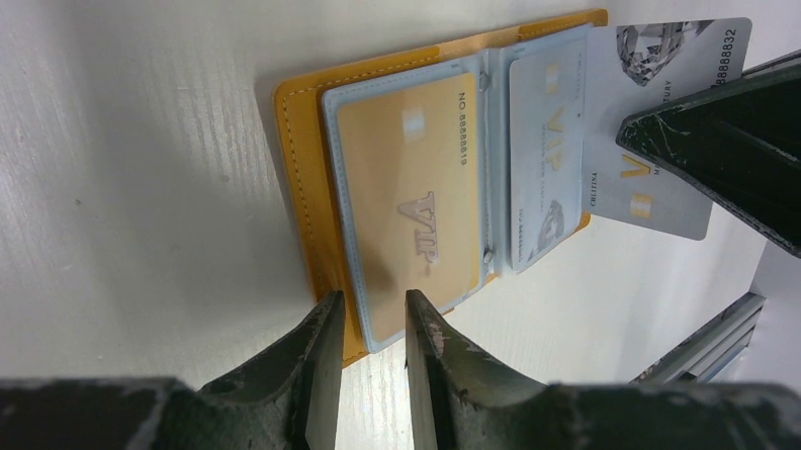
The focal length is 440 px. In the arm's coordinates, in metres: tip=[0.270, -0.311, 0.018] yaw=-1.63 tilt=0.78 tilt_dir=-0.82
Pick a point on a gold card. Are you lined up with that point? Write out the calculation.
Gold card: pixel (409, 126)
Going straight down, the gripper lands at: (371, 296)
Error right in the image ≈ 0.013 m
Error up in the image ≈ 0.056 m
Image right, in the arm's axes = (cos(yaw), sin(yaw)) = (cos(-1.63), sin(-1.63)) = (-0.059, -0.998)
Image up, in the arm's axes = (-sin(yaw), cos(yaw)) = (0.998, -0.059)
Move = error right × image right + error up × image up = 0.013 × (-0.059, -0.998) + 0.056 × (0.998, -0.059) = (0.055, -0.016) m
Goal = tip + move = (0.270, -0.311) + (0.055, -0.016) = (0.325, -0.327) m
Length of the move = √(0.055² + (-0.016)²) = 0.057 m
Lined up (within 0.02 m)? 0.057 ≥ 0.02, so no
